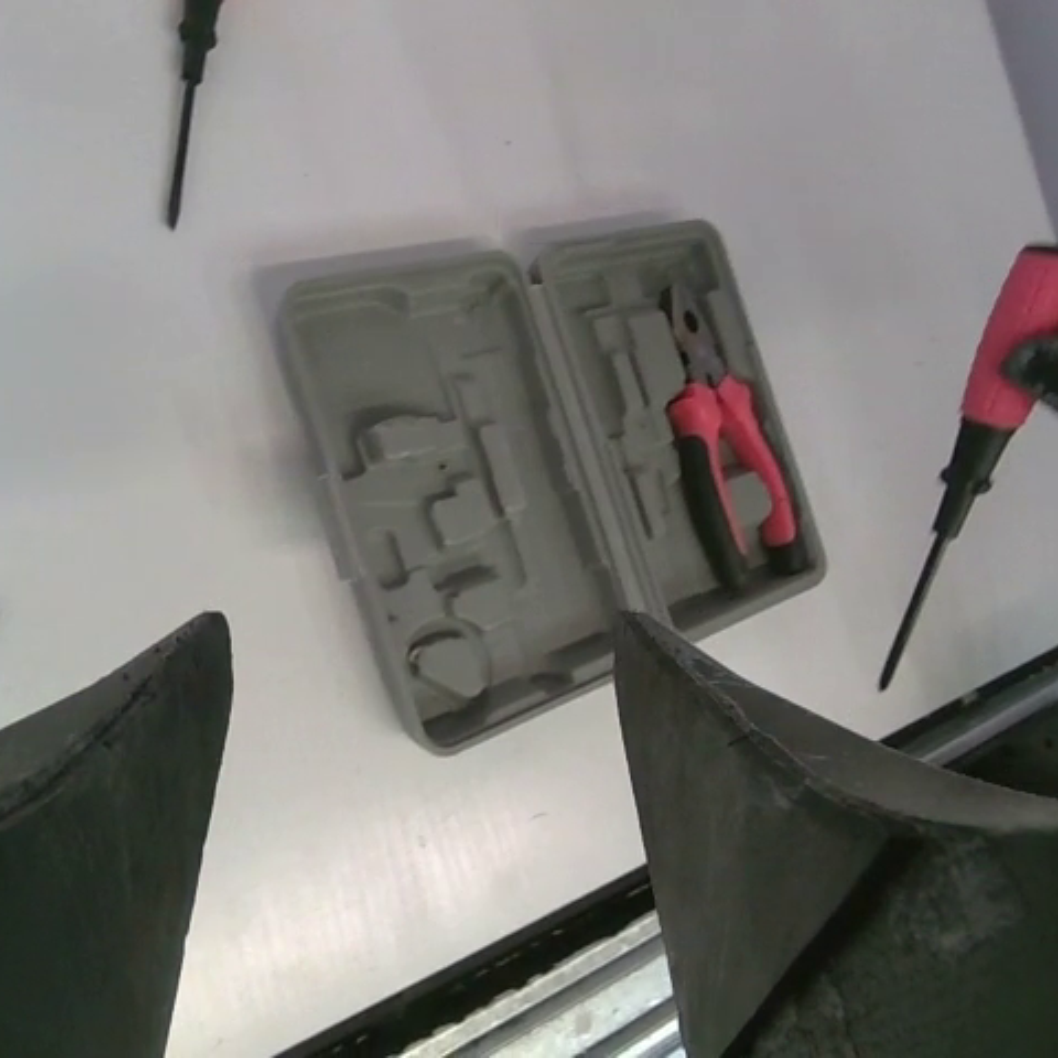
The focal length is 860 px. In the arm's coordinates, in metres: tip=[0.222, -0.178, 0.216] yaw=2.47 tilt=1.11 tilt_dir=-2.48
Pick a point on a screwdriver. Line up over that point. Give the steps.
Screwdriver: at (1037, 303)
Going straight down, the gripper lands at: (206, 665)
Error right in the image ≈ 0.207 m
Error up in the image ≈ 0.103 m
Image right, in the arm's axes = (cos(yaw), sin(yaw)) = (cos(2.47), sin(2.47)) = (-0.783, 0.622)
Image up, in the arm's axes = (-sin(yaw), cos(yaw)) = (-0.622, -0.783)
Move = error right × image right + error up × image up = 0.207 × (-0.783, 0.622) + 0.103 × (-0.622, -0.783) = (-0.226, 0.048) m
Target = tip + move = (0.222, -0.178) + (-0.226, 0.048) = (-0.004, -0.130) m
Distance to move = √((-0.226)² + 0.048²) = 0.231 m
Already lined up (within 0.02 m)? 0.231 ≥ 0.02, so no
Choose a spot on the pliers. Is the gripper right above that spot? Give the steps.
Pliers: at (715, 408)
Going straight down, the gripper lands at: (206, 665)
Error right in the image ≈ 0.241 m
Error up in the image ≈ 0.125 m
Image right, in the arm's axes = (cos(yaw), sin(yaw)) = (cos(2.47), sin(2.47)) = (-0.783, 0.622)
Image up, in the arm's axes = (-sin(yaw), cos(yaw)) = (-0.622, -0.783)
Move = error right × image right + error up × image up = 0.241 × (-0.783, 0.622) + 0.125 × (-0.622, -0.783) = (-0.266, 0.052) m
Target = tip + move = (0.222, -0.178) + (-0.266, 0.052) = (-0.044, -0.126) m
Distance to move = √((-0.266)² + 0.052²) = 0.271 m
Lined up (within 0.02 m)? 0.271 ≥ 0.02, so no
